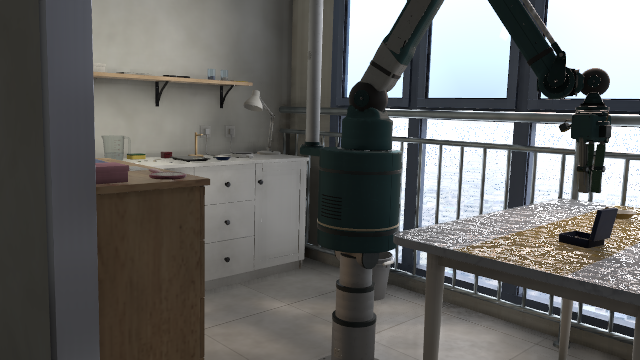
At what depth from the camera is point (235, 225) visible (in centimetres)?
343.7

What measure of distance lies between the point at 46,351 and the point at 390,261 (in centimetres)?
210.1

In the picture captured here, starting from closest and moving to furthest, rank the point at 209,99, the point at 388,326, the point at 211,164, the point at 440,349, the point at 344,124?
1. the point at 344,124
2. the point at 440,349
3. the point at 388,326
4. the point at 211,164
5. the point at 209,99

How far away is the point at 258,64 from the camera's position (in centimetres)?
396.8

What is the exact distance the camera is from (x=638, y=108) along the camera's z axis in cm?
245.5

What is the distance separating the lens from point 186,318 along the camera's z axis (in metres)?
1.761

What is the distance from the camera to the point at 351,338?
1.937 m

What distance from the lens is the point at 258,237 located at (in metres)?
3.575

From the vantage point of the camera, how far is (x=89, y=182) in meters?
1.407

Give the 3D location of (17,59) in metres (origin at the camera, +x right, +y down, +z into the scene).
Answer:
(-0.846, -0.337, 1.527)

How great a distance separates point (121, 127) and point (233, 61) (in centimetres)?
93.3

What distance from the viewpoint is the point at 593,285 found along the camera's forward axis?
4.139 feet

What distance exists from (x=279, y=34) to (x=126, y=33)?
1187 millimetres

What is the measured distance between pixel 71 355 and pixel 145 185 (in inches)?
19.49

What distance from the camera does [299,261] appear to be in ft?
12.789

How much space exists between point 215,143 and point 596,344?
2.590 meters

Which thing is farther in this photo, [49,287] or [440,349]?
[440,349]

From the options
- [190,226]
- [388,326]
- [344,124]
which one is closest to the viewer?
[190,226]

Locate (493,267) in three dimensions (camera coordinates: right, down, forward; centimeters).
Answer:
(45.9, 23.1, 144.4)

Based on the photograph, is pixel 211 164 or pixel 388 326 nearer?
pixel 388 326

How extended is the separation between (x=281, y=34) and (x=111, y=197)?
2.796m

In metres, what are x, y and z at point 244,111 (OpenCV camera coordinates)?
(-0.544, -0.493, 3.930)

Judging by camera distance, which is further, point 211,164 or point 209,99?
point 209,99
